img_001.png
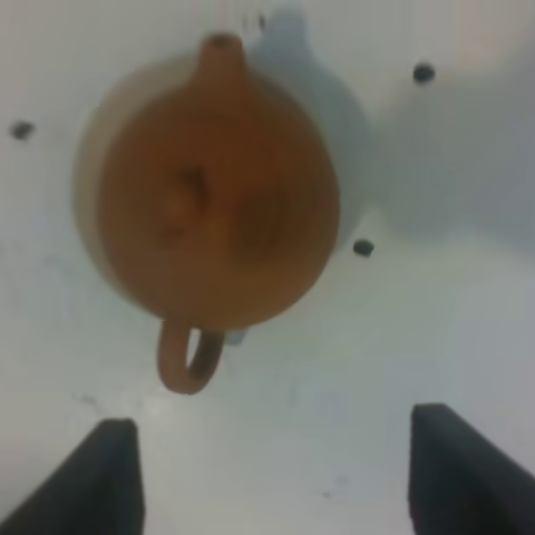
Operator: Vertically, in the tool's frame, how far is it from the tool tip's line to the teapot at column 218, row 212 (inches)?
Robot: A correction of 0.3 inches up.
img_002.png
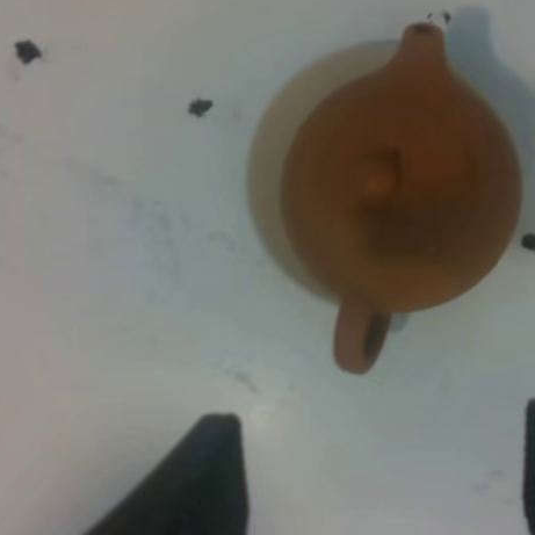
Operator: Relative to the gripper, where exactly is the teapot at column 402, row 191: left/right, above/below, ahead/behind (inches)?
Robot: Travel 0.7 inches right, 0.2 inches up and 4.7 inches forward.
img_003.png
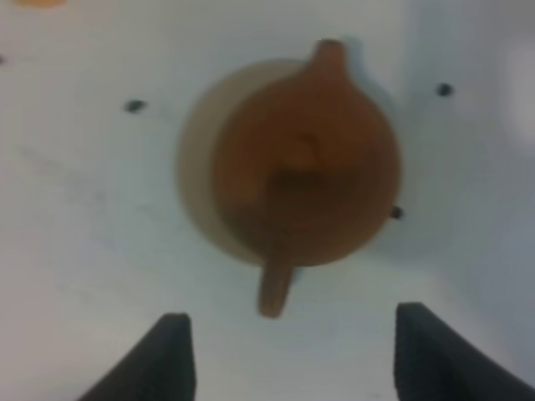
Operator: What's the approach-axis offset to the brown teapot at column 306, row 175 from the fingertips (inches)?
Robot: Estimated 3.7 inches.
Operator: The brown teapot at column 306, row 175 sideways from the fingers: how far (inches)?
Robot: Close to 0.6 inches right.
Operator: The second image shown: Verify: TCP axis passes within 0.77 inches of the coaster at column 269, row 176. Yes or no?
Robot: No
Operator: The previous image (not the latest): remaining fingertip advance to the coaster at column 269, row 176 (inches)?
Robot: Looks like 7.7 inches.
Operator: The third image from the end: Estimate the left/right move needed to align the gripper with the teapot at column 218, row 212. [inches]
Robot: About 0.3 inches left, I think.
